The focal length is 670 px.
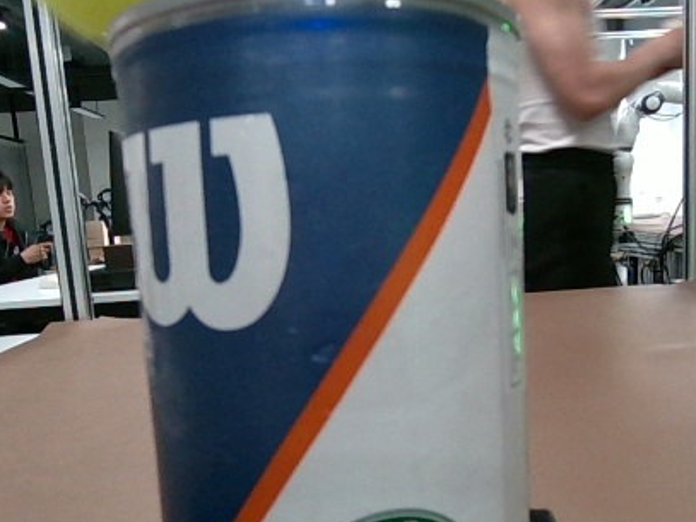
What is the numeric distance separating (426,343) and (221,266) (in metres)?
0.031

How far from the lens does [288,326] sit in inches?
3.71

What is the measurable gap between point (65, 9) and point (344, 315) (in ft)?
0.620

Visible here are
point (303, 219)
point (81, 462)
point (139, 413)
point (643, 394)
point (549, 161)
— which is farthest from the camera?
point (549, 161)

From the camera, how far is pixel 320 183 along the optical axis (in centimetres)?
9.2

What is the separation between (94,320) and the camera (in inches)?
49.29

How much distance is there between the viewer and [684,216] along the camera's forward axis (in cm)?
123.2

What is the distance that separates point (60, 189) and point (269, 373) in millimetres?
1197

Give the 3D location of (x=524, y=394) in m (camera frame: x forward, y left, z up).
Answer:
(0.117, -0.032, -0.024)

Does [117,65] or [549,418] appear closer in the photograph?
[117,65]

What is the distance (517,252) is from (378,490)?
4.5cm

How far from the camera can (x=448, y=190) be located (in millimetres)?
96

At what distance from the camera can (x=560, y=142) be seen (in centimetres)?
137.5

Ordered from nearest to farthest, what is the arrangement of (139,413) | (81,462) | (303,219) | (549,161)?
(303,219), (81,462), (139,413), (549,161)

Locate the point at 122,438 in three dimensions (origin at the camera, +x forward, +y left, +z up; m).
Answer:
(0.571, 0.191, -0.152)

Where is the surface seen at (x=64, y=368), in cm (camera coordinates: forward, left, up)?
(86.6, 35.9, -13.8)

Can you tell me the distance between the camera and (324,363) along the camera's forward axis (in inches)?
3.72

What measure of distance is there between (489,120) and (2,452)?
58.1 cm

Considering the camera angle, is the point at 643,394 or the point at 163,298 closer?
the point at 163,298

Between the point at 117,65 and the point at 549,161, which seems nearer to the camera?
the point at 117,65

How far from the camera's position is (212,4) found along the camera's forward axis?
0.094 meters

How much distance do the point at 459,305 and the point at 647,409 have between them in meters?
0.506

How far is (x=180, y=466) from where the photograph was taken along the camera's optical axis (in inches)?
4.22
